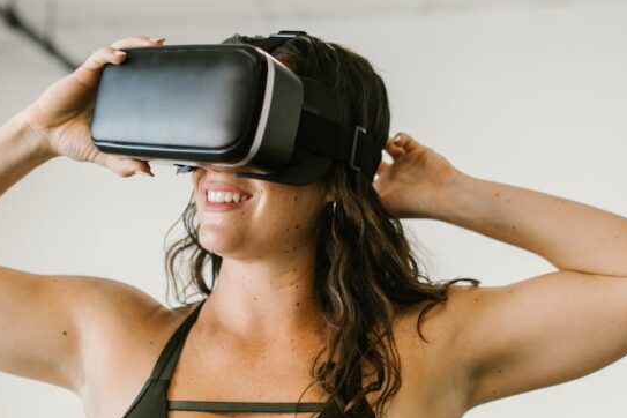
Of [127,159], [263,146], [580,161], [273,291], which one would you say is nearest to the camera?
[263,146]

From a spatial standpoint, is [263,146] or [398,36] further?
[398,36]

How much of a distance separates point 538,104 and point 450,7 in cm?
72

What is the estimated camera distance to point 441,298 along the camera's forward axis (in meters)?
1.22

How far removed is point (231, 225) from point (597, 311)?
51 centimetres

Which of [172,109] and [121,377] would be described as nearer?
[172,109]

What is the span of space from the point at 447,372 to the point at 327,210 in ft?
0.97

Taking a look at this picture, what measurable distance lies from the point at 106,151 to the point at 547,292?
2.07 feet

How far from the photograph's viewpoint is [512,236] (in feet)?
4.02

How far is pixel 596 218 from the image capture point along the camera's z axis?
1.18 m

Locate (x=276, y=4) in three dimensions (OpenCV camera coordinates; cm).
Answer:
(-20, -110, 452)

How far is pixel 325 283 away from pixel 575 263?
14.4 inches

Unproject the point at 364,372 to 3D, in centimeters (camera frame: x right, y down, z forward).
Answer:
(7, 22, 113)

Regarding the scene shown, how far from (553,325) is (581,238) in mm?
129

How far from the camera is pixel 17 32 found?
161 inches

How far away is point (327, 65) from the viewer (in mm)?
1146

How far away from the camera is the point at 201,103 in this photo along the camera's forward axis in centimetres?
87

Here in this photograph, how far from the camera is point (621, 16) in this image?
462 centimetres

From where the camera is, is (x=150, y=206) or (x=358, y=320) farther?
(x=150, y=206)

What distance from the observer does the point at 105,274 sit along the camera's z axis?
4559 mm

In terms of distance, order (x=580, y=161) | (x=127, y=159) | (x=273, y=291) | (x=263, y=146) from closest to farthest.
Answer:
(x=263, y=146), (x=127, y=159), (x=273, y=291), (x=580, y=161)

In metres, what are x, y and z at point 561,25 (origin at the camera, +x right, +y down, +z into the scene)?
(1.36, -1.00, 4.64)

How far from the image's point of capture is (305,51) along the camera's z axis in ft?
3.73
